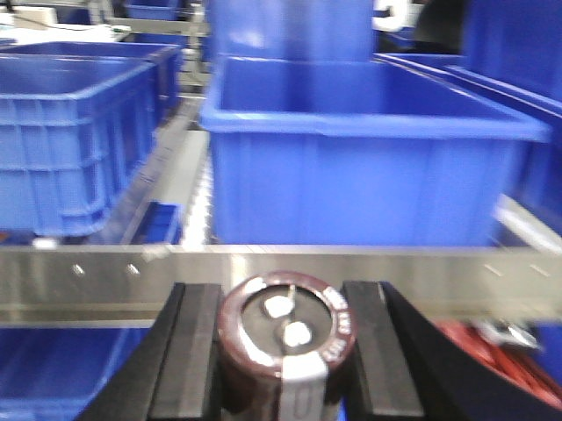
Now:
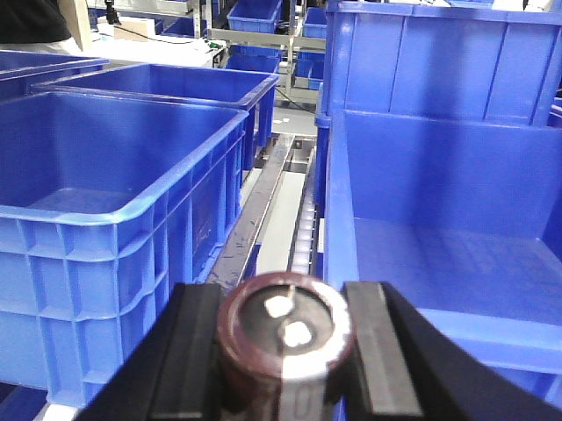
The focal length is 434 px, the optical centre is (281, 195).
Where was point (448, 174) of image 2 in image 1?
[308, 101]
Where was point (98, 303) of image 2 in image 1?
[67, 157]
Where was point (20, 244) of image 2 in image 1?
[10, 118]
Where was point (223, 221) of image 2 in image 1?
[143, 145]
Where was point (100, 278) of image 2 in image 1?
[67, 139]
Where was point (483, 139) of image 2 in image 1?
[327, 73]
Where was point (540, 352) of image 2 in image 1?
[298, 121]
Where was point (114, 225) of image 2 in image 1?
[74, 100]
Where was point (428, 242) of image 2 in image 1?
hidden
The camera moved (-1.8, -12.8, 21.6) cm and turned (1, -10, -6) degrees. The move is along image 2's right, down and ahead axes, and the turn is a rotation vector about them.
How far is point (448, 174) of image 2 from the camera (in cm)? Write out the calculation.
Same point in image 1: (308, 101)
Lens distortion: small
Corrected for the turn = (308, 101) rotated by (-1, 10, 6) degrees = (395, 114)
Shift in y = 114 - 174 = -60 px
Pixels from centre = 114 - 195 = -81 px
Depth = (focal length × move down - pixels from centre × move ahead) / shift = (434 × (-12.8) - (-81) × 21.6) / (-60) = (-5555.2 - (-1749.6)) / (-60) = -3805.6 / (-60) = 63.4 cm
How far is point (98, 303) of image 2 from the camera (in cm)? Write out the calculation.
Same point in image 1: (67, 157)
Lens distortion: small
Corrected for the turn = (67, 157) rotated by (-1, 10, 6) degrees = (159, 150)
Shift in y = 150 - 303 = -153 px
Pixels from centre = 150 - 195 = -45 px
Depth = (focal length × move down - pixels from centre × move ahead) / shift = (434 × (-12.8) - (-45) × 21.6) / (-153) = (-5555.2 - (-972)) / (-153) = -4583.2 / (-153) = 30.0 cm
